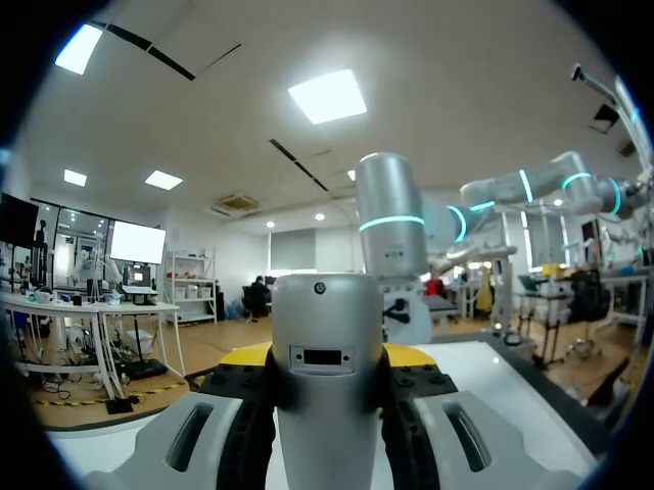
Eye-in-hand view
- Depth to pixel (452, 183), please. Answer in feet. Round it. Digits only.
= 11
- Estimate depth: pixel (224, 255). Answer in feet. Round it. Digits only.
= 16
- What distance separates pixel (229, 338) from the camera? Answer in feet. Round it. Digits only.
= 10
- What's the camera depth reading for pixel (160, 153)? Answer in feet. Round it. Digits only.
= 7
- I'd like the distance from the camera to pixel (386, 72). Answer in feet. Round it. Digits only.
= 4
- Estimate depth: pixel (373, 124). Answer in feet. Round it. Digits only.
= 7
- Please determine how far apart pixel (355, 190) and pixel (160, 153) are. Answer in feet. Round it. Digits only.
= 11
